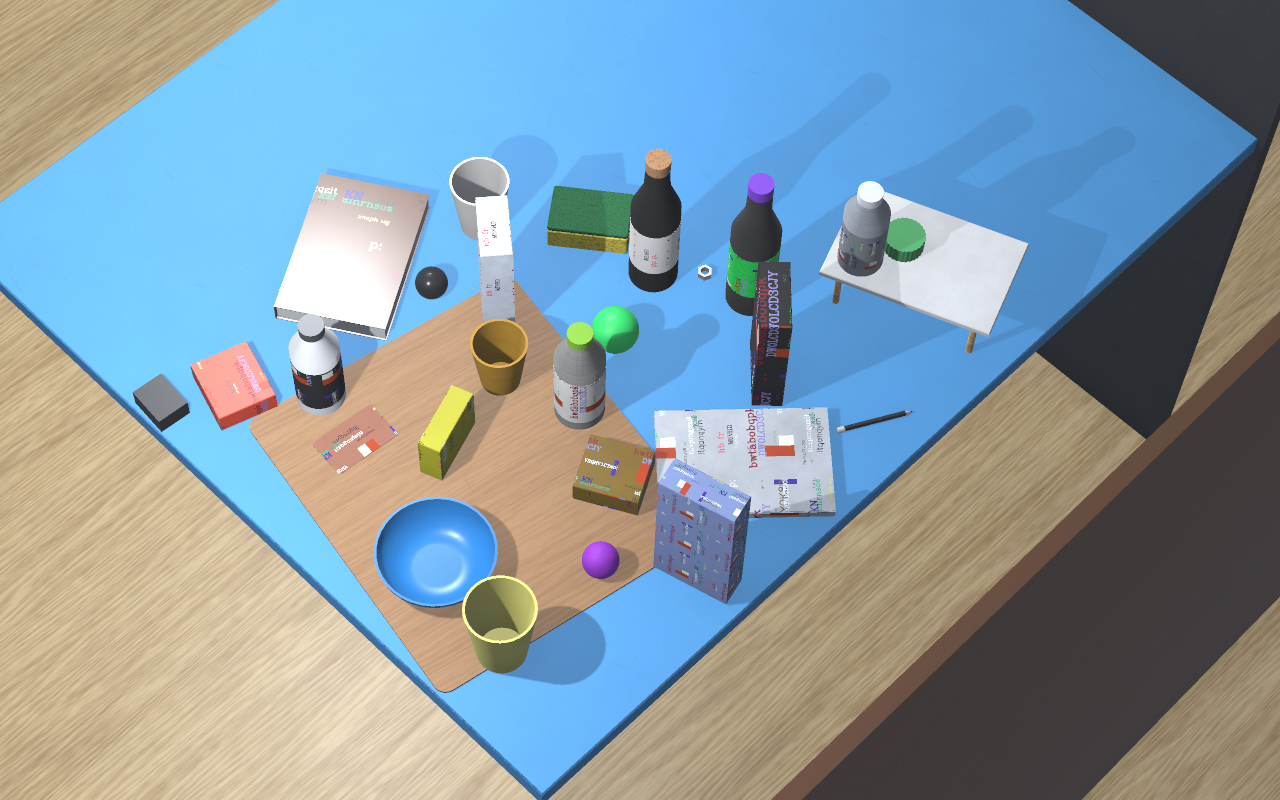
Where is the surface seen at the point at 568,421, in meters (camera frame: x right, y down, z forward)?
(-0.083, 0.025, 3.186)

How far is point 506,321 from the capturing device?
3178mm

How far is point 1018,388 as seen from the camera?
413.2 cm

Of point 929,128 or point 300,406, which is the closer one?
point 300,406

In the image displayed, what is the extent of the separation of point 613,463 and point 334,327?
15.36 inches

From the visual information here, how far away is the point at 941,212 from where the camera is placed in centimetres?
328.6

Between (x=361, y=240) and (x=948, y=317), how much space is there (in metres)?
0.712

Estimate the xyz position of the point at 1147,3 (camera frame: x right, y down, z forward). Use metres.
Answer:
(0.638, -0.499, 3.432)

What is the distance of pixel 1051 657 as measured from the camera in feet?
9.760

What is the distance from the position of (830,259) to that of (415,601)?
2.140 ft

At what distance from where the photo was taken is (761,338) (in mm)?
3094

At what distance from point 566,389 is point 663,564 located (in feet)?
0.756

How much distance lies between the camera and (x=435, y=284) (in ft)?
10.690

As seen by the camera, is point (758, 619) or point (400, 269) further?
point (758, 619)

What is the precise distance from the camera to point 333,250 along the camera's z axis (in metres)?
3.291

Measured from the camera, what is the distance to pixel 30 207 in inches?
131.70

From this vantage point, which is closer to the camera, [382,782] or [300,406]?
[300,406]
